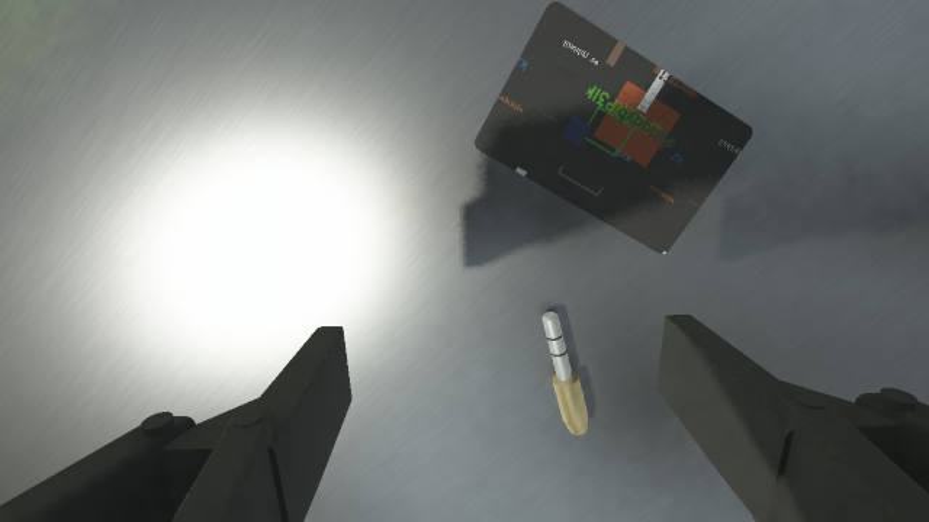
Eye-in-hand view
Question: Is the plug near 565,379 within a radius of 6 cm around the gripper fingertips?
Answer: no

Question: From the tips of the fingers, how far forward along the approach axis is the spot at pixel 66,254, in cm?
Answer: 6.4 cm

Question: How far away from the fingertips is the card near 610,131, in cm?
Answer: 9.3 cm

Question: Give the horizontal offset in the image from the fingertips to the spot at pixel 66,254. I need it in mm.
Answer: 166 mm to the left

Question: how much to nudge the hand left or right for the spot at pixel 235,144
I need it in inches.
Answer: 3.6 in to the left

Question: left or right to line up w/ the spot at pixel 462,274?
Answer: left

